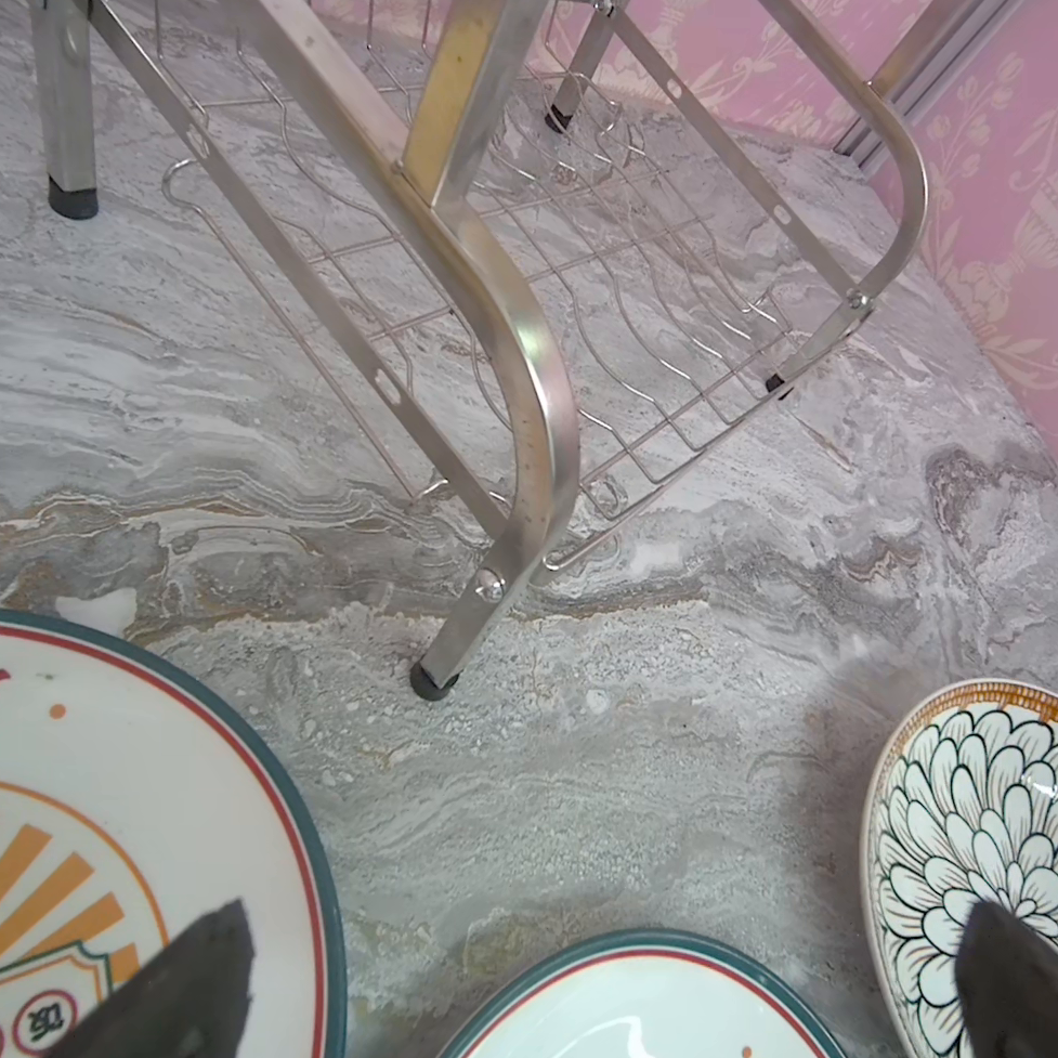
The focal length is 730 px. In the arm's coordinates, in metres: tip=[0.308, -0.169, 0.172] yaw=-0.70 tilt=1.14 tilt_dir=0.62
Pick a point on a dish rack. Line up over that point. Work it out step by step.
Dish rack: at (507, 292)
Going straight down, the gripper lands at: (341, 1012)
Gap right in the image: about -0.018 m (measured parallel to the ground, though from here the point appears right of the landing spot)
Gap up in the image: about 0.121 m
Image right, in the arm's axes = (cos(yaw), sin(yaw)) = (cos(-0.70), sin(-0.70)) = (0.765, -0.644)
Image up, in the arm's axes = (-sin(yaw), cos(yaw)) = (0.644, 0.765)
Move = gap right * image right + gap up * image up = -0.018 * (0.765, -0.644) + 0.121 * (0.644, 0.765) = (0.064, 0.104) m
Target = tip + move = (0.308, -0.169) + (0.064, 0.104) = (0.372, -0.065) m
Distance to move = sqrt(0.064^2 + 0.104^2) = 0.122 m
Already lined up (within 0.02 m)? 0.122 >= 0.02, so no
